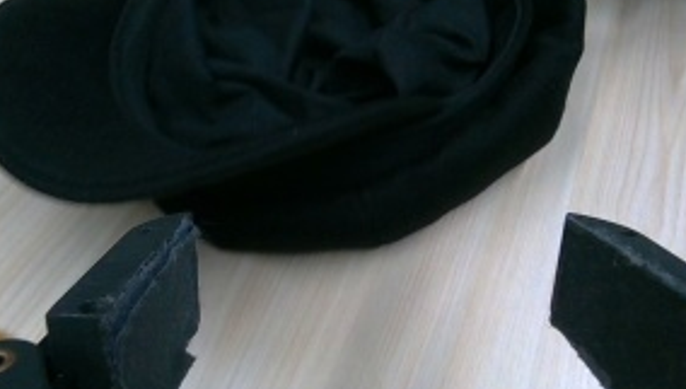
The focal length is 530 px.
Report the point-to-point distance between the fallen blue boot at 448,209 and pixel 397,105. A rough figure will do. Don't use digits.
not in the image

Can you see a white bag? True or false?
false

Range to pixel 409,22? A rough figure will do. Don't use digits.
twenty-six centimetres

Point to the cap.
303,68

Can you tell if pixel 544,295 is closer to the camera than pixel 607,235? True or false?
false

